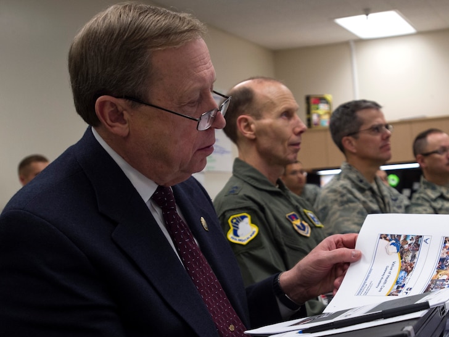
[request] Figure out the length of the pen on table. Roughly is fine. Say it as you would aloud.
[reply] Fifteen centimetres.
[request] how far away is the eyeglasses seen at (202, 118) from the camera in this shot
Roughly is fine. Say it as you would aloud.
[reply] One hundred twenty-one centimetres.
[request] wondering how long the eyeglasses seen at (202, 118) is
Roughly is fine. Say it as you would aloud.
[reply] Fourteen centimetres.
